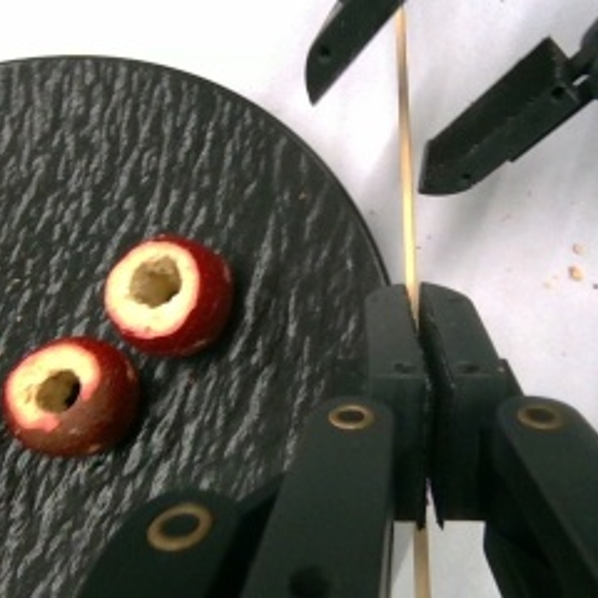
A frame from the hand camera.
Question: If you push the round black slate plate at 23,165 toward the centre of the photo, on which side of it are you, right or left?
Answer: left

Question: Someone sees this photo directly on a screen. Which half, left or right, should they look at to find the fruit at 168,292?
Answer: left

